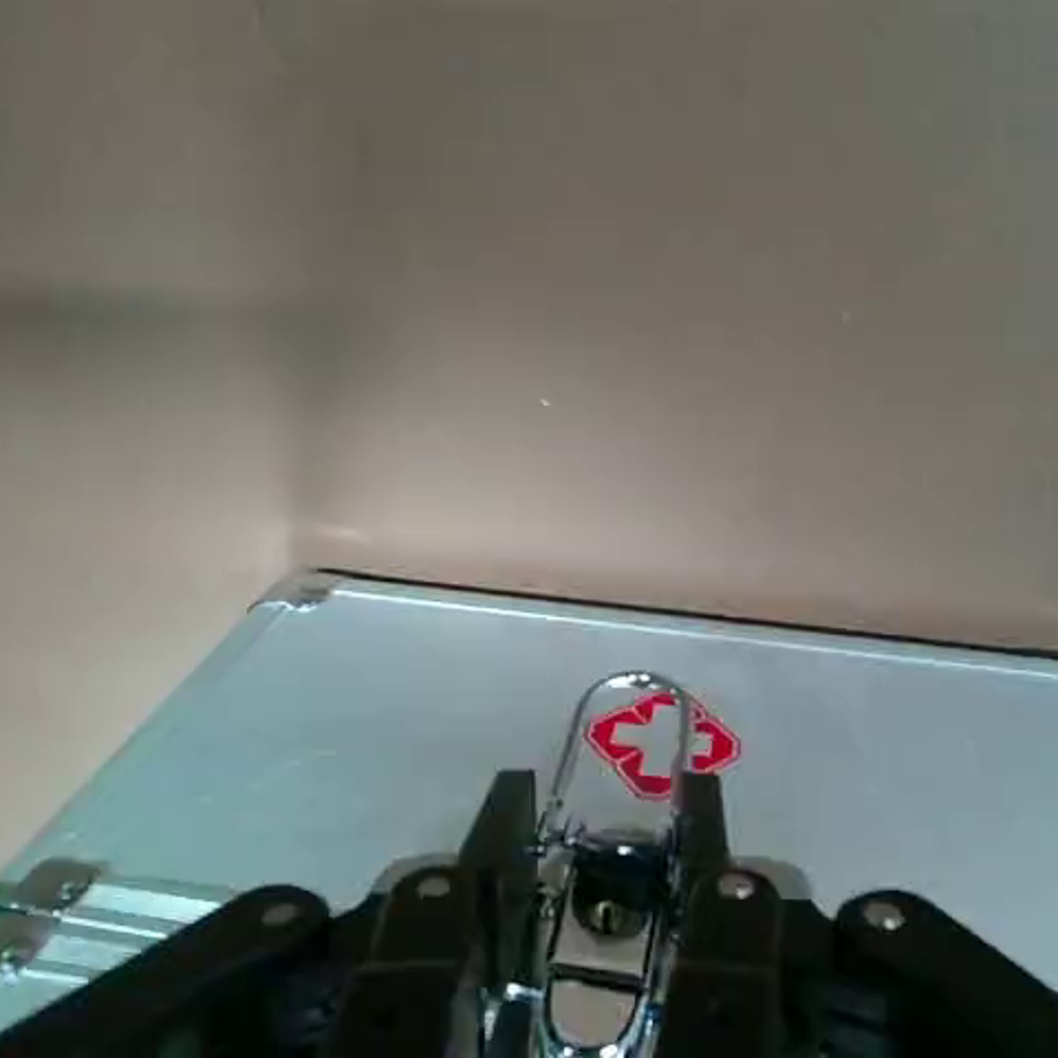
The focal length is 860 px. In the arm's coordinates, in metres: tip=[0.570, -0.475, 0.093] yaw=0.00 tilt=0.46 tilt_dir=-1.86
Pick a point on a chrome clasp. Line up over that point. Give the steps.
Chrome clasp: at (600, 995)
Going straight down, the gripper lands at: (611, 818)
Error right in the image ≈ 0.004 m
Error up in the image ≈ -0.006 m
Image right, in the arm's axes = (cos(yaw), sin(yaw)) = (cos(0.00), sin(0.00)) = (1.000, 0.000)
Image up, in the arm's axes = (-sin(yaw), cos(yaw)) = (0.000, 1.000)
Move = error right * image right + error up * image up = 0.004 * (1.000, 0.000) + (-0.006) * (0.000, 1.000) = (0.004, -0.006) m
Goal = tip + move = (0.570, -0.475) + (0.004, -0.006) = (0.574, -0.481) m
Distance to move = sqrt(0.004^2 + (-0.006)^2) = 0.007 m
Lined up before the move (within 0.02 m)? 0.007 < 0.02, so yes
